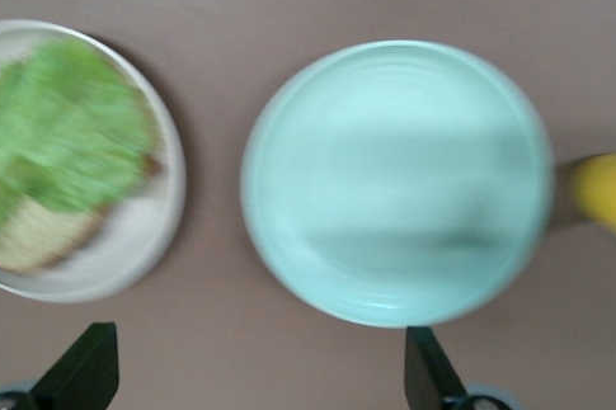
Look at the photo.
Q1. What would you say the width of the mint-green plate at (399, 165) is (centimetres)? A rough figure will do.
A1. 20 cm

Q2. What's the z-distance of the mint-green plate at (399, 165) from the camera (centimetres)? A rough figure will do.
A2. 34 cm

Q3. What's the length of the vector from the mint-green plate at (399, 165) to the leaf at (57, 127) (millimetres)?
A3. 229 mm

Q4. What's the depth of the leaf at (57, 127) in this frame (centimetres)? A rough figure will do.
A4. 32 cm

